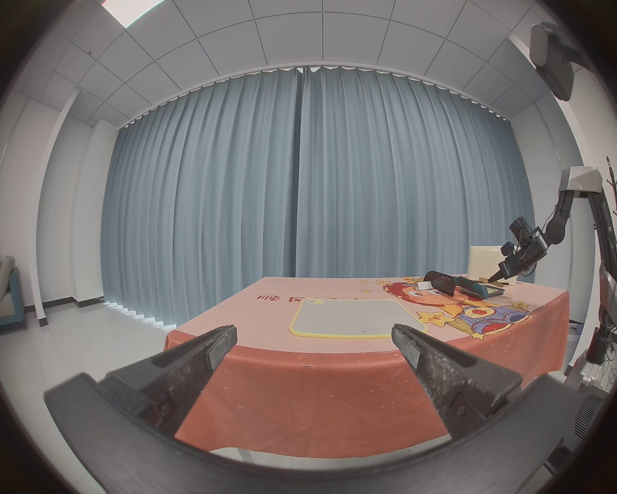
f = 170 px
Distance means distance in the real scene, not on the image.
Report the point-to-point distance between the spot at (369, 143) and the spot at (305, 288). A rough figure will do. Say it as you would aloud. One hundred thirty-four centimetres
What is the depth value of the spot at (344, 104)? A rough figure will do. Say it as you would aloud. One hundred twenty-six centimetres
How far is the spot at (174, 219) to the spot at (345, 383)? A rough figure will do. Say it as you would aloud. One hundred eighty-four centimetres
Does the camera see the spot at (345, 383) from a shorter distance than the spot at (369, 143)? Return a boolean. True
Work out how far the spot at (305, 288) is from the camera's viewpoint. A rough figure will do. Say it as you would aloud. Fifty-seven centimetres
